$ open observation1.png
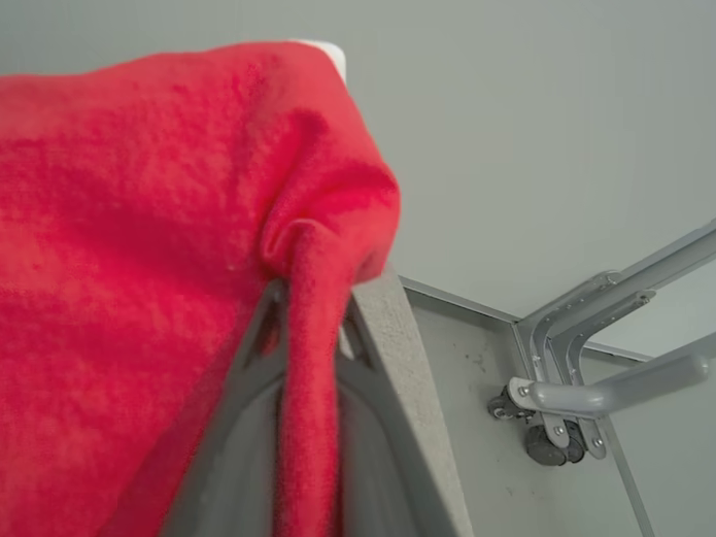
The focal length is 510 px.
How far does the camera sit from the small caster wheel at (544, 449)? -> About 30.4 inches.
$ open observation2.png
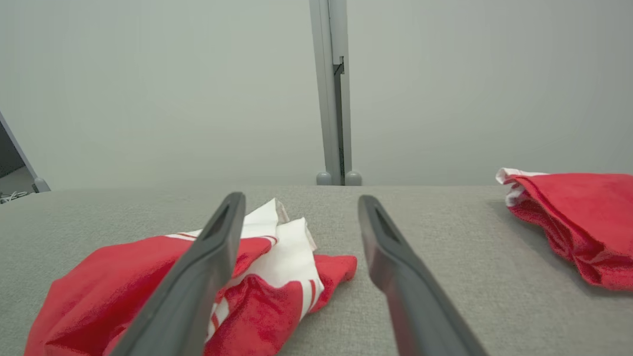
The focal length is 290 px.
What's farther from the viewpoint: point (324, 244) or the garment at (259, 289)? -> Point (324, 244).
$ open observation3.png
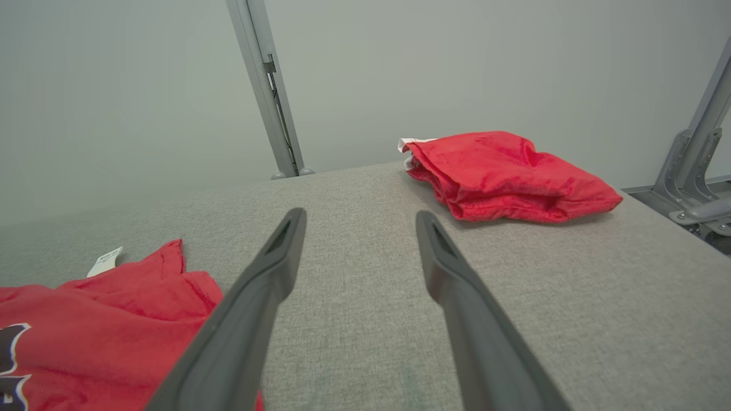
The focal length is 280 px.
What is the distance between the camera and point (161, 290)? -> About 7.6 inches.
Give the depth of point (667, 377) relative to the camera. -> About 5.3 inches.
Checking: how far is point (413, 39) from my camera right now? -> About 21.6 inches.
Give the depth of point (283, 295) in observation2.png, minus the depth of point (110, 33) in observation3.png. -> -12.9 inches.
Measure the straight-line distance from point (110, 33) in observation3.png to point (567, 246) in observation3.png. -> About 31.1 inches.
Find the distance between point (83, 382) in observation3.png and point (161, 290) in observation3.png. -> About 2.5 inches.
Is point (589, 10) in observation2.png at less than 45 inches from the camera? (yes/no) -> Yes.
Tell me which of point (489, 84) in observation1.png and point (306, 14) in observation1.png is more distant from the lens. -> Point (489, 84) in observation1.png.
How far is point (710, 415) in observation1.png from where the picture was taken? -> About 28.2 inches.
